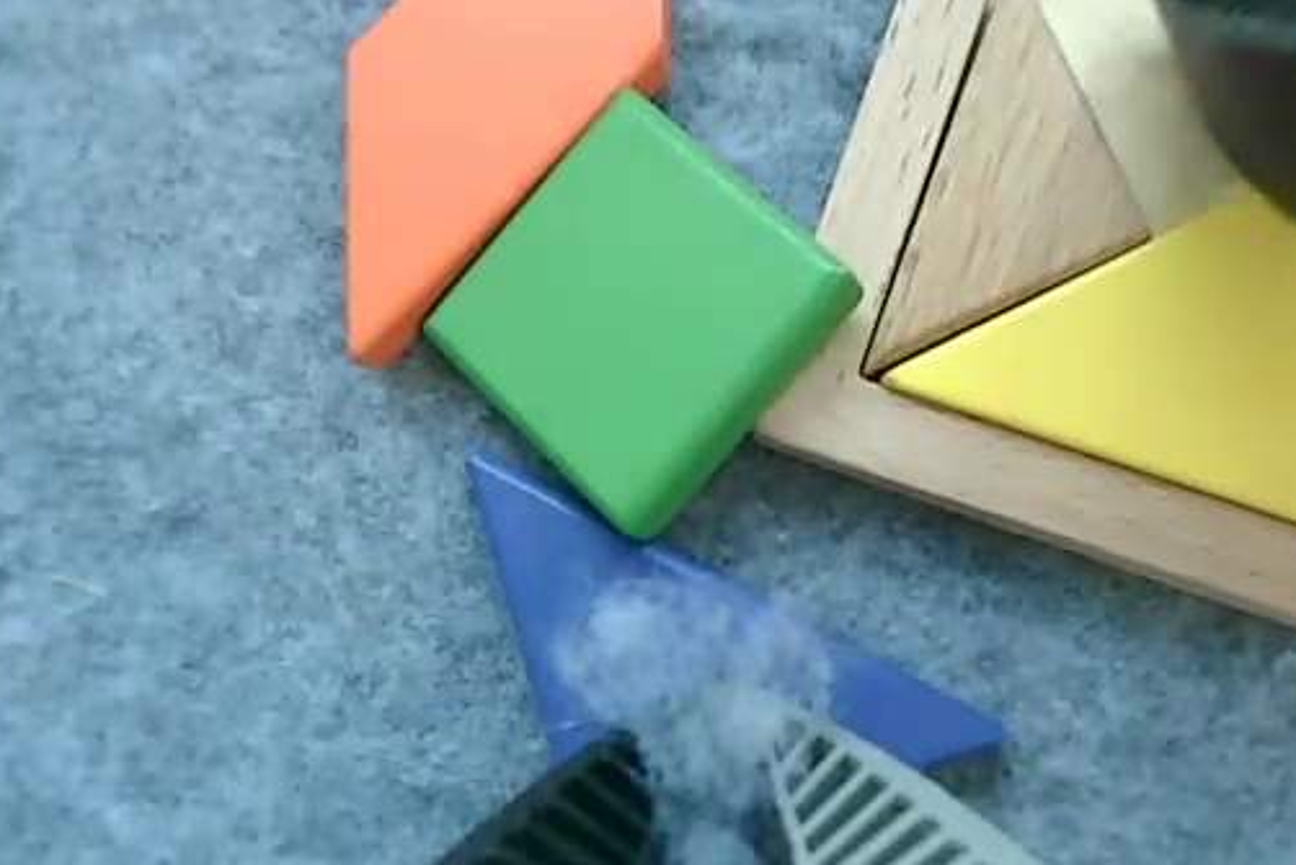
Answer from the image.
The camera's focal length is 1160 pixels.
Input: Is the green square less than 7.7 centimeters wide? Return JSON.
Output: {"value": true}
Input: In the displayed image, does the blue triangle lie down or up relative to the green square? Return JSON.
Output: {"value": "down"}
